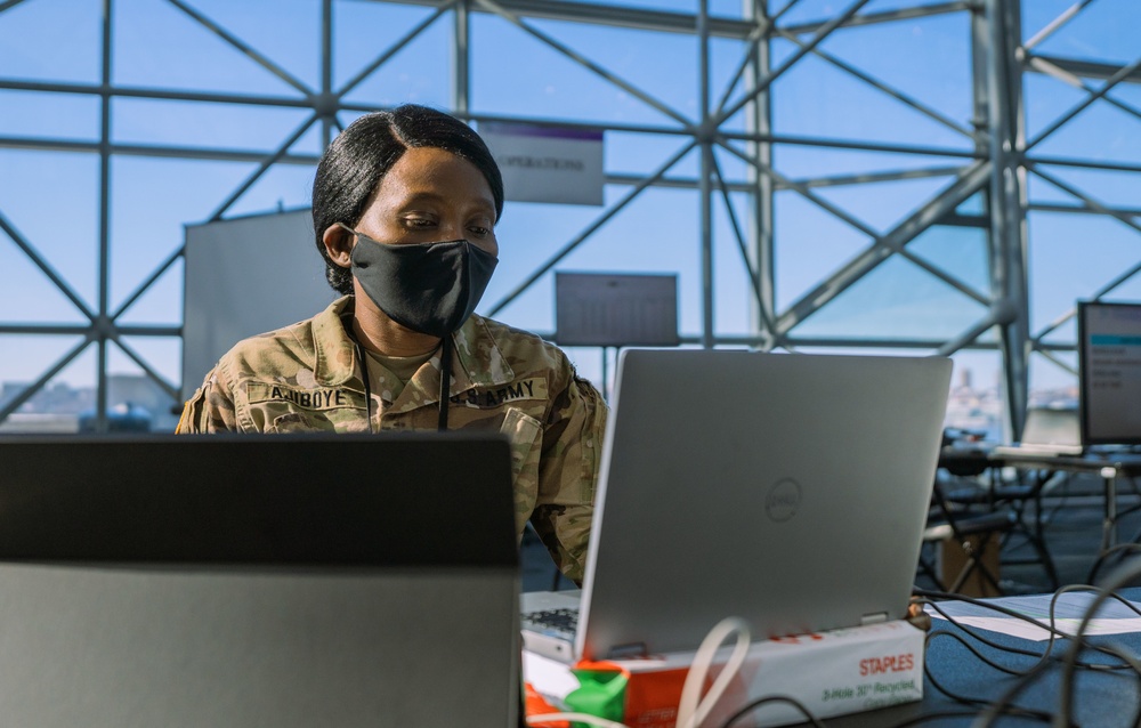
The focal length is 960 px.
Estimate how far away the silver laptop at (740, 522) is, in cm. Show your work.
Edges: (593, 508), (929, 508)
True size ≈ 24.1 cm
Apparent size = 929 − 593 = 336 px
Distance = focal length × true size / apparent size = 960 × 24.1 / 336 = 68.9 cm
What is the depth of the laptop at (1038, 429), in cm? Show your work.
Edges: (995, 450), (1082, 450)
True size ≈ 35.3 cm
Apparent size = 1082 − 995 = 87 px
Distance = focal length × true size / apparent size = 960 × 35.3 / 87 = 389.5 cm
